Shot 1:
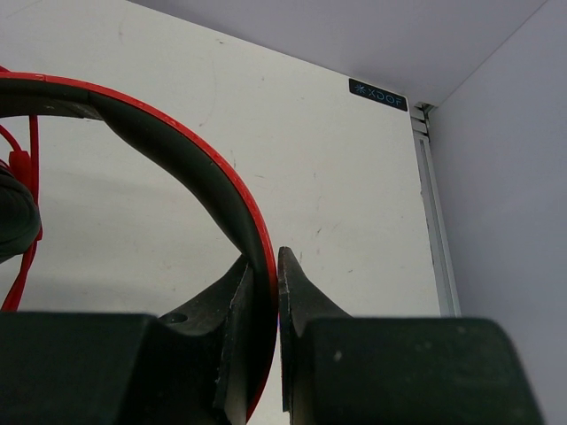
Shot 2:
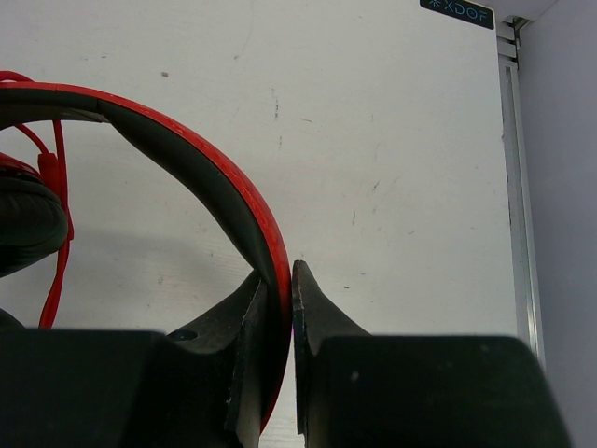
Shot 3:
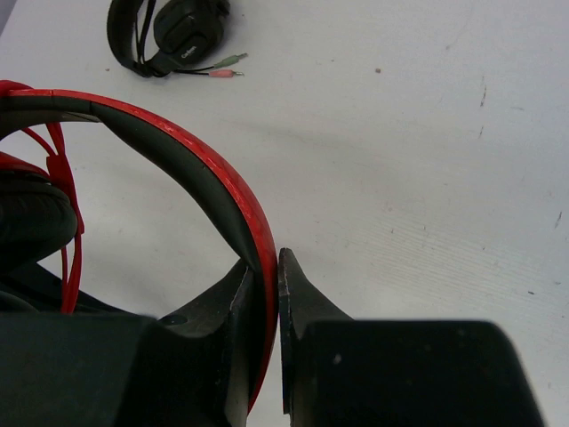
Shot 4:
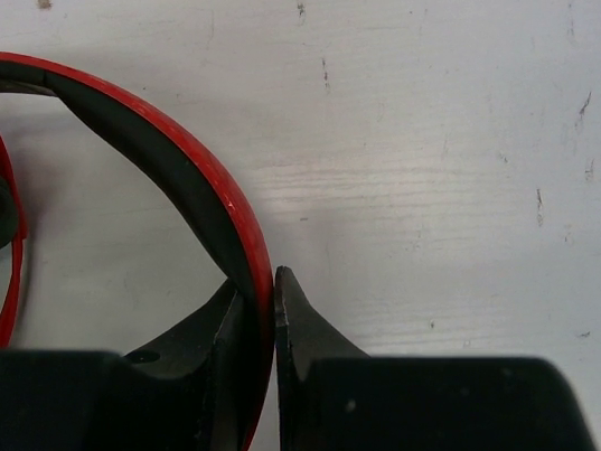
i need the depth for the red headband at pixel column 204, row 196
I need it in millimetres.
Looks like 114 mm.

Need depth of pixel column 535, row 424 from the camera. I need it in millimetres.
The depth is 32 mm.

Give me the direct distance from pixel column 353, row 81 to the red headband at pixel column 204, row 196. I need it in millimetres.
Straight line: 100 mm.

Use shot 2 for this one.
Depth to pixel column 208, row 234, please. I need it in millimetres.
Close to 324 mm.

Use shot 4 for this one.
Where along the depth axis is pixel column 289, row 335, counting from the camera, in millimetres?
Roughly 93 mm from the viewpoint.

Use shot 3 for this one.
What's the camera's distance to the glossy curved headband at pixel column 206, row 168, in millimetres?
The depth is 114 mm.

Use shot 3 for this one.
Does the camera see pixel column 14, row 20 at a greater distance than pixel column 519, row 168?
yes

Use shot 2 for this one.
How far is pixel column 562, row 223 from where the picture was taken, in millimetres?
Pixel column 562, row 223 sits about 421 mm away.

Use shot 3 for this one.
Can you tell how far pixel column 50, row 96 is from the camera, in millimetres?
Around 118 mm.

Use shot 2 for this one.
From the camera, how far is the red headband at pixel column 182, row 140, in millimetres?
The camera is 115 mm from the red headband at pixel column 182, row 140.

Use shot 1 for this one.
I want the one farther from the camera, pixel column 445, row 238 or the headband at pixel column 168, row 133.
Probably pixel column 445, row 238.

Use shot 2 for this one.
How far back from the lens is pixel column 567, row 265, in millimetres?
Looks like 407 mm.

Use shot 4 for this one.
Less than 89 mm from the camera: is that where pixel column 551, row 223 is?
no

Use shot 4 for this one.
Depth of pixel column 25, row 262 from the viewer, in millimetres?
I'd say 186 mm.

